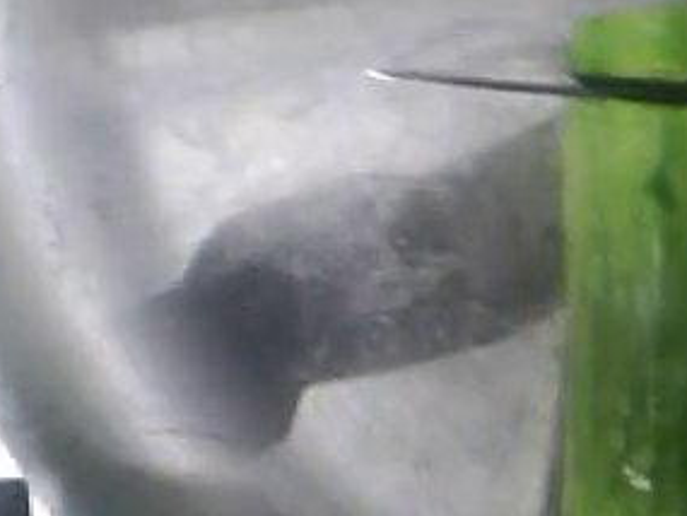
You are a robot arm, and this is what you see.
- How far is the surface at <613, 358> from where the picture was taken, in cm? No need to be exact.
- about 12 cm
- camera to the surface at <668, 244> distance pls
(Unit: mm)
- about 119 mm
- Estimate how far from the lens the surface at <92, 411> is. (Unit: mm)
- about 147 mm
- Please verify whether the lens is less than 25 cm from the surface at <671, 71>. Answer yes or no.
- yes
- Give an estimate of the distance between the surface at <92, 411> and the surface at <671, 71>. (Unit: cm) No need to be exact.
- about 8 cm
